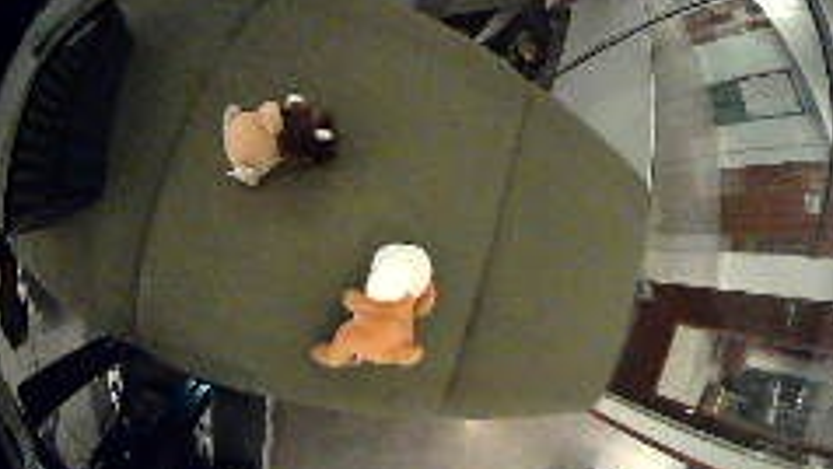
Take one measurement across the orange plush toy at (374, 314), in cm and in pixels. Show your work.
Real size ≈ 13.8 cm
Endpoints: (374, 253), (374, 362)
Size in pixels = 362 - 253 = 109 px
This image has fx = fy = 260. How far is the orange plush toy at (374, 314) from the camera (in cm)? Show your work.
Depth = focal length * real size / size in pixels = 260 * 13.8 / 109 = 32.9 cm
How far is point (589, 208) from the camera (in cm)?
57.9
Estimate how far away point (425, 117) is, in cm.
40.8
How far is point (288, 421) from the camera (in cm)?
74.4
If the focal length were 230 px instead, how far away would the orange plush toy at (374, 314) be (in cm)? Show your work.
Depth = focal length * real size / size in pixels = 230 * 13.8 / 109 = 29.1 cm
